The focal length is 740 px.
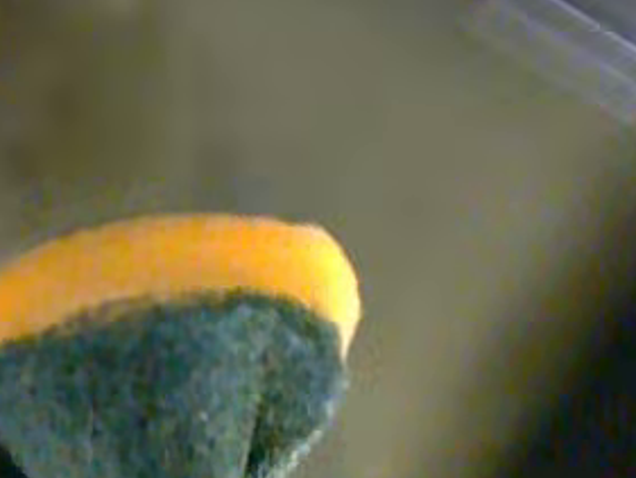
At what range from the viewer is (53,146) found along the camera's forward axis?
5.91 inches

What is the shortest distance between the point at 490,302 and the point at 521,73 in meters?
0.052

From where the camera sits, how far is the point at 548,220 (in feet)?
0.609

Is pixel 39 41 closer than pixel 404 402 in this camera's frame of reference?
Yes

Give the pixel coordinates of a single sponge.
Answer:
(143, 374)

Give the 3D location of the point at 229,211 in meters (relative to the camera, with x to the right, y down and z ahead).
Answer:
(-0.020, -0.006, 0.164)

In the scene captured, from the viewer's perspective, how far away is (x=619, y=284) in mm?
195

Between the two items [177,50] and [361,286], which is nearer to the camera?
[177,50]

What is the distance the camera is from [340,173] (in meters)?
0.169

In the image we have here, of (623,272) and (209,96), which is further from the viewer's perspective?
(623,272)

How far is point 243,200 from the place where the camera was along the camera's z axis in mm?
164

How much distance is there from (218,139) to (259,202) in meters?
0.017

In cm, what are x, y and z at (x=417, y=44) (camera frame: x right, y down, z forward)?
(2.0, -4.1, 16.7)

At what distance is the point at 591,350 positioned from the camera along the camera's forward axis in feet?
0.648

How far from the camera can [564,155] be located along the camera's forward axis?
18.3 cm

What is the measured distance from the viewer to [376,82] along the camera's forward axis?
0.167 m

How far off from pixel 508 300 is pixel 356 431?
0.048 m
